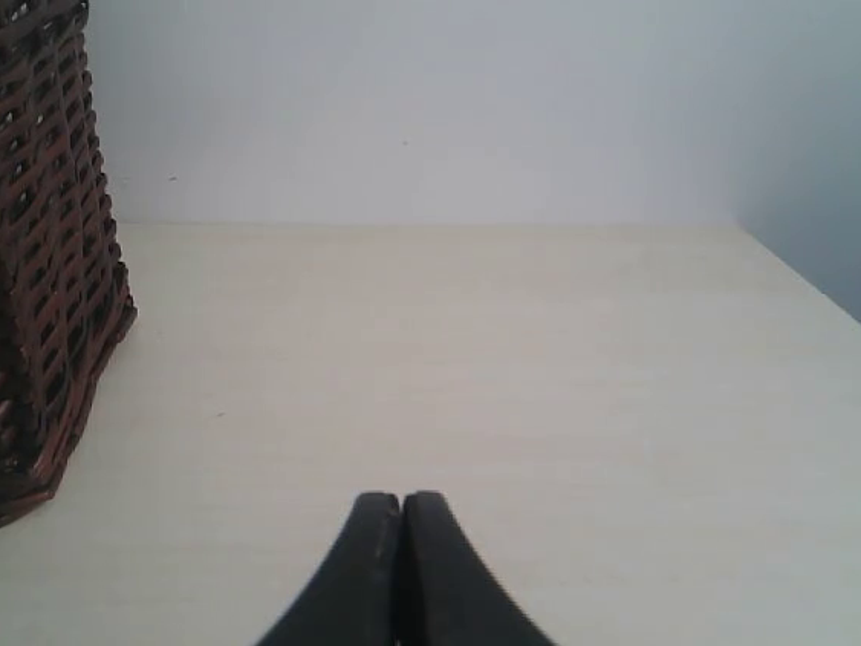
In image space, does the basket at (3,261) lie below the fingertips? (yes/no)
No.
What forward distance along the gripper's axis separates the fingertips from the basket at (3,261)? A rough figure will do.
Estimated 22 centimetres.
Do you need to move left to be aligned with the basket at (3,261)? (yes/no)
Yes
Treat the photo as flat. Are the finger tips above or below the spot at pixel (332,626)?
In the photo, the finger tips are above the spot at pixel (332,626).
